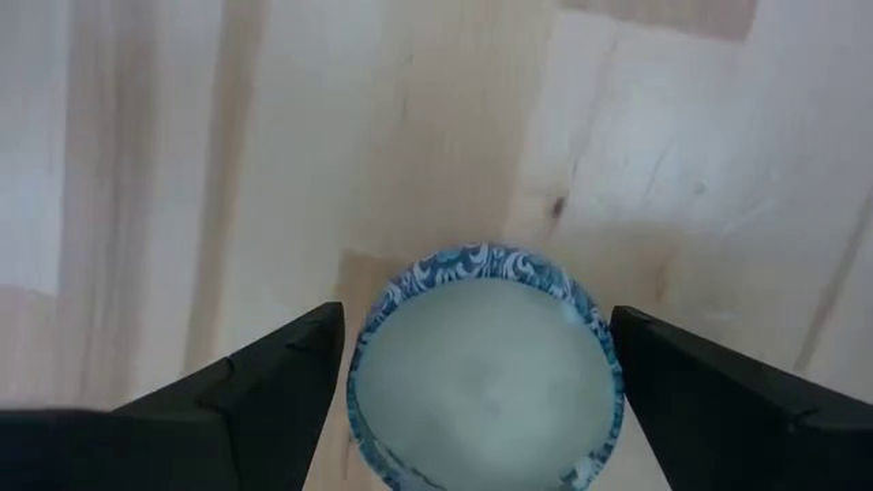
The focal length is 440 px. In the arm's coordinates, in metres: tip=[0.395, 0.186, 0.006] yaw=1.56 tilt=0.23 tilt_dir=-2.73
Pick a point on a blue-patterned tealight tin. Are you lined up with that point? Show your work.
Blue-patterned tealight tin: at (461, 261)
Spot straight below the gripper: (480, 317)
Gap right in the picture ≈ -0.005 m
Gap up in the picture ≈ 0.013 m
Picture right, in the arm's axes = (cos(yaw), sin(yaw)) = (cos(1.56), sin(1.56)) = (0.011, 1.000)
Picture up, in the arm's axes = (-sin(yaw), cos(yaw)) = (-1.000, 0.011)
Move = gap right * picture right + gap up * picture up = -0.005 * (0.011, 1.000) + 0.013 * (-1.000, 0.011) = (-0.013, -0.005) m
Goal = tip + move = (0.395, 0.186) + (-0.013, -0.005) = (0.382, 0.181) m
Length of the move = sqrt((-0.013)^2 + (-0.005)^2) = 0.014 m
Lined up (within 0.02 m)? 0.014 < 0.02, so yes
